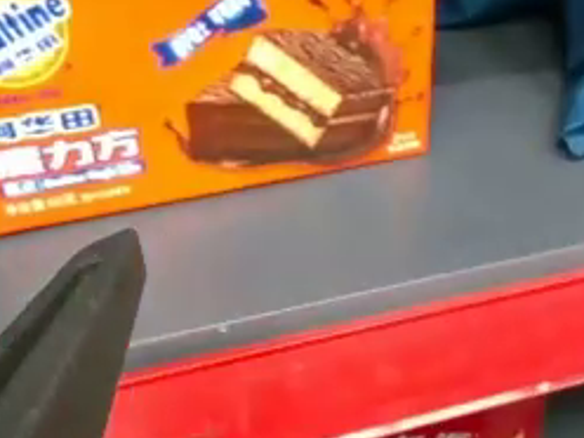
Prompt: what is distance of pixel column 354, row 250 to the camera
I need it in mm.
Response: 276

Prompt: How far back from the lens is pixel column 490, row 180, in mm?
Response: 307

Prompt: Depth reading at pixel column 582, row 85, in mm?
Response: 320

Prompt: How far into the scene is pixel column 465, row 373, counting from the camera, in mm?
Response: 259

